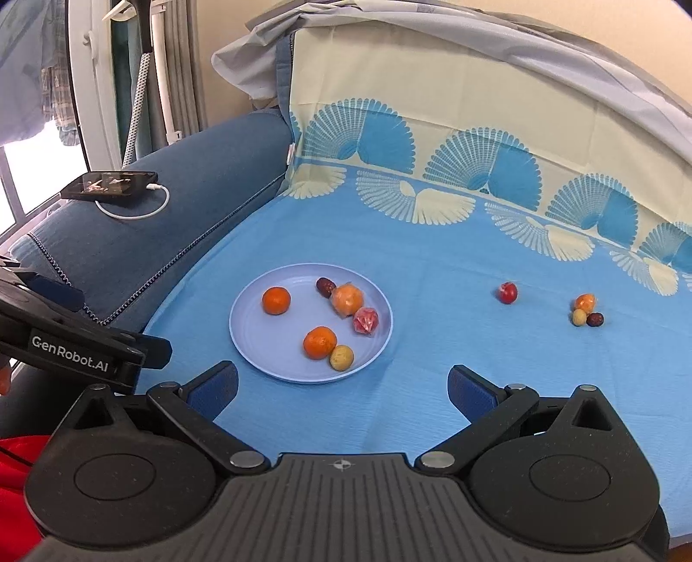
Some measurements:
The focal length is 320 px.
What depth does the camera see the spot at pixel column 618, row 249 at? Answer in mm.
554 millimetres
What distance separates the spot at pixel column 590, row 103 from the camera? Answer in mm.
458 millimetres
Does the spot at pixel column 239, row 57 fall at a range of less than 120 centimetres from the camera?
Yes
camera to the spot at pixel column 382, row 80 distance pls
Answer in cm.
59.3 centimetres
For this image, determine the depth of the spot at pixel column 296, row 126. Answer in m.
0.684 metres
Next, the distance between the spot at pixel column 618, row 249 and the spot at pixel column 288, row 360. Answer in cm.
75.8 centimetres
